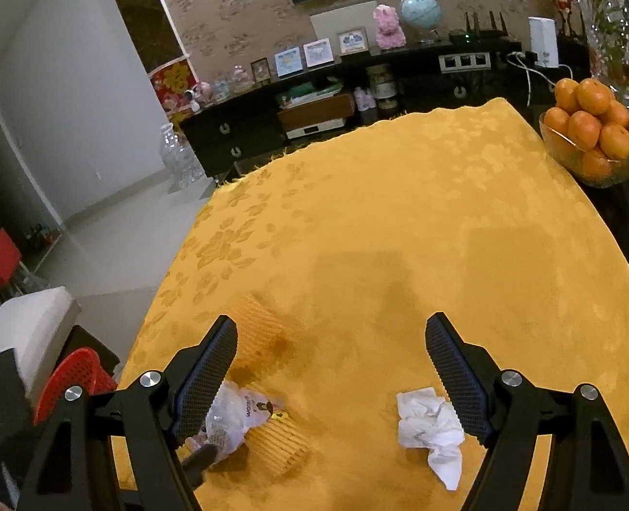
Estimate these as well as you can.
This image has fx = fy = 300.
Which is closer to the camera if you compare point (x=324, y=146) and the low black cabinet at (x=247, y=129)? Answer: point (x=324, y=146)
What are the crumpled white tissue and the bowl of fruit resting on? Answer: They are on a table covered with a yellow cloth.
What depth would a depth sensor at the camera report for the point at (x=233, y=414) in cm? Answer: 18.8 cm
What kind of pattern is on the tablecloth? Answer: It has a tone-on-tone pattern of leaves and flowers.
How far off is point (x=421, y=26) from whoever took this picture in cm? Answer: 97.4 cm
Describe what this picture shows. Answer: Two black gripper arms reach over a cloth-covered table holding a crumpled white tissue, a crumpled plastic wrapper, yellow mesh-like pieces and a bowl of orange fruit, with a black cabinet topped by framed pictures behind it.
depth of point (x=374, y=229)
Use cm. Answer: 34.5 cm
